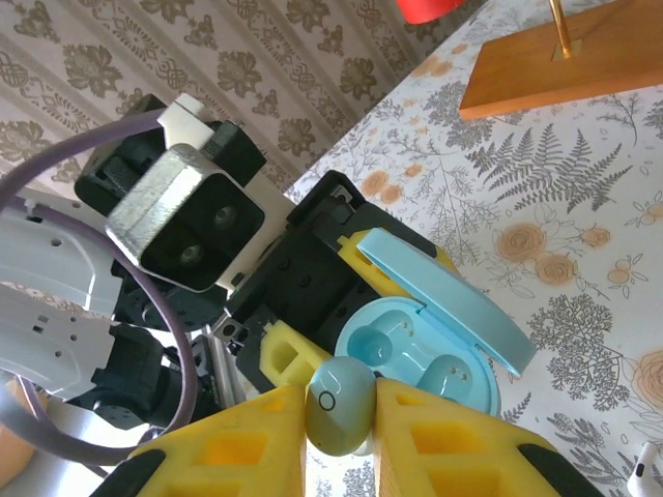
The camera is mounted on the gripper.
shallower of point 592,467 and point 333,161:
point 592,467
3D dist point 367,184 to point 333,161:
11cm
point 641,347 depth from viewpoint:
26cm
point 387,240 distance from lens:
12cm
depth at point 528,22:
51cm
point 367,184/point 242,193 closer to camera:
point 242,193
